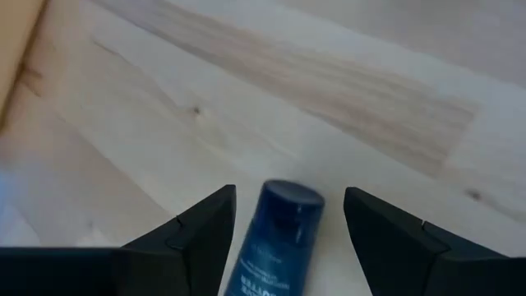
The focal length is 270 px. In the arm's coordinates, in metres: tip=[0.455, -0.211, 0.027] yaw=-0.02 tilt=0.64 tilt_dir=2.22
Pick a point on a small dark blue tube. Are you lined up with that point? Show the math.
Small dark blue tube: at (269, 274)
Going straight down, the gripper lands at: (293, 196)
Offset right in the picture ≈ -0.011 m
Offset up in the picture ≈ -0.033 m
Picture right, in the arm's axes = (cos(yaw), sin(yaw)) = (cos(-0.02), sin(-0.02)) = (1.000, -0.020)
Picture up, in the arm's axes = (-sin(yaw), cos(yaw)) = (0.020, 1.000)
Move = offset right × picture right + offset up × picture up = -0.011 × (1.000, -0.020) + (-0.033) × (0.020, 1.000) = (-0.012, -0.033) m
New position = tip + move = (0.455, -0.211) + (-0.012, -0.033) = (0.443, -0.244) m
Distance to move = √((-0.012)² + (-0.033)²) = 0.035 m
Lined up (within 0.02 m)? 0.035 ≥ 0.02, so no
